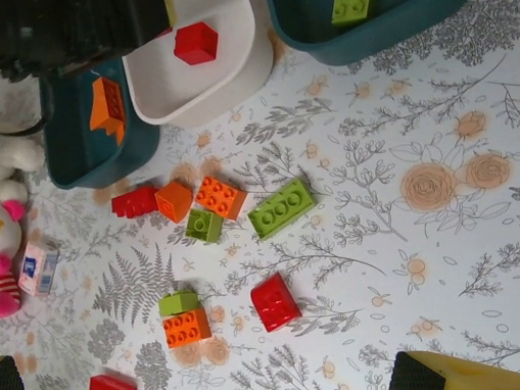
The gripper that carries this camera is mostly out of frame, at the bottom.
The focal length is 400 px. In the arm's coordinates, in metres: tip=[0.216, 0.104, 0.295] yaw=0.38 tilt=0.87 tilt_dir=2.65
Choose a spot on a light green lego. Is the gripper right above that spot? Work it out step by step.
Light green lego: at (288, 204)
Spot straight below the gripper: (421, 314)
Offset right in the picture ≈ -0.101 m
Offset up in the picture ≈ 0.102 m
Picture right, in the arm's axes = (cos(yaw), sin(yaw)) = (cos(0.38), sin(0.38)) = (0.929, 0.371)
Picture up, in the arm's axes = (-sin(yaw), cos(yaw)) = (-0.371, 0.929)
Move = offset right × picture right + offset up × picture up = -0.101 × (0.929, 0.371) + 0.102 × (-0.371, 0.929) = (-0.132, 0.057) m
Goal = tip + move = (0.216, 0.104) + (-0.132, 0.057) = (0.084, 0.161) m
Length of the move = √((-0.132)² + 0.057²) = 0.144 m
Lined up (within 0.02 m)? 0.144 ≥ 0.02, so no
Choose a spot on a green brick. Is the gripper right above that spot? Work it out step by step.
Green brick: at (177, 302)
Spot straight below the gripper: (421, 314)
Offset right in the picture ≈ -0.226 m
Offset up in the picture ≈ 0.012 m
Picture right, in the arm's axes = (cos(yaw), sin(yaw)) = (cos(0.38), sin(0.38)) = (0.929, 0.371)
Picture up, in the arm's axes = (-sin(yaw), cos(yaw)) = (-0.371, 0.929)
Move = offset right × picture right + offset up × picture up = -0.226 × (0.929, 0.371) + 0.012 × (-0.371, 0.929) = (-0.214, -0.073) m
Goal = tip + move = (0.216, 0.104) + (-0.214, -0.073) = (0.002, 0.031) m
Length of the move = √((-0.214)² + (-0.073)²) = 0.226 m
Lined up (within 0.02 m)? 0.226 ≥ 0.02, so no
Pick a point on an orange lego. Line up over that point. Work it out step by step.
Orange lego: at (225, 200)
Spot straight below the gripper: (421, 314)
Offset right in the picture ≈ -0.167 m
Offset up in the picture ≈ 0.115 m
Picture right, in the arm's axes = (cos(yaw), sin(yaw)) = (cos(0.38), sin(0.38)) = (0.929, 0.371)
Picture up, in the arm's axes = (-sin(yaw), cos(yaw)) = (-0.371, 0.929)
Move = offset right × picture right + offset up × picture up = -0.167 × (0.929, 0.371) + 0.115 × (-0.371, 0.929) = (-0.198, 0.045) m
Goal = tip + move = (0.216, 0.104) + (-0.198, 0.045) = (0.018, 0.149) m
Length of the move = √((-0.198)² + 0.045²) = 0.203 m
Already lined up (within 0.02 m)? 0.203 ≥ 0.02, so no
